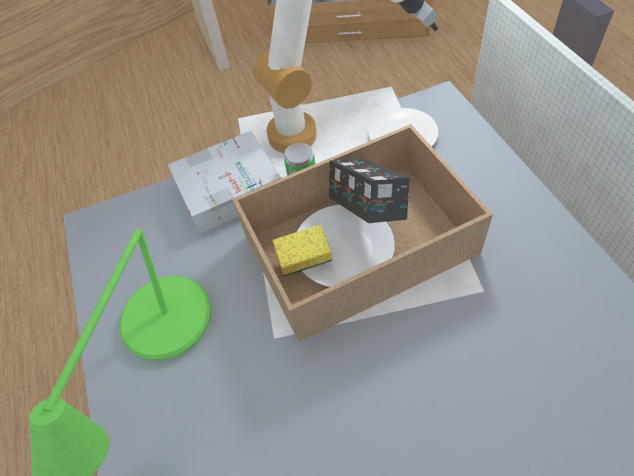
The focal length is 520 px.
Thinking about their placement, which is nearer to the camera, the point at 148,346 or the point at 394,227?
the point at 148,346

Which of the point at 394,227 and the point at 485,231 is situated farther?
the point at 394,227

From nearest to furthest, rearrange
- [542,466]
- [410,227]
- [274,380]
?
[542,466], [274,380], [410,227]

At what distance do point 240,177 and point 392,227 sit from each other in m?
0.326

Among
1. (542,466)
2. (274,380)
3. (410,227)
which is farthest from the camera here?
(410,227)

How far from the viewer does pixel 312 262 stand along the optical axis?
3.090 feet

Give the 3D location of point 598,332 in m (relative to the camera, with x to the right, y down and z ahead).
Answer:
(0.471, 0.158, 0.862)

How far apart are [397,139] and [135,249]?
57.3cm

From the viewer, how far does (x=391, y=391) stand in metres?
0.838

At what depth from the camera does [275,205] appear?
3.294ft

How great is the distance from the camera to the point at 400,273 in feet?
2.889

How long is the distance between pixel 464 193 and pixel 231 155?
0.491m

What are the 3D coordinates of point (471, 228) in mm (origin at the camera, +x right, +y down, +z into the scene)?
(261, -17, 874)

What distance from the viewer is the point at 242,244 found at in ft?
3.398

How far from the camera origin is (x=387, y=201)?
2.756 feet

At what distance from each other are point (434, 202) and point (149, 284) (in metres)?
0.583

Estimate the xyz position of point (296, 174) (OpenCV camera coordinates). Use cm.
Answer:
(-3.8, -12.0, 96.8)

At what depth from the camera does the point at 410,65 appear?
8.969 ft

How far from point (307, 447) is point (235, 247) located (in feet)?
1.350

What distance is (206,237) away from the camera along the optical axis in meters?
1.055

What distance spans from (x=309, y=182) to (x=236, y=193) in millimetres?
153

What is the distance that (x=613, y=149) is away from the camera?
953mm
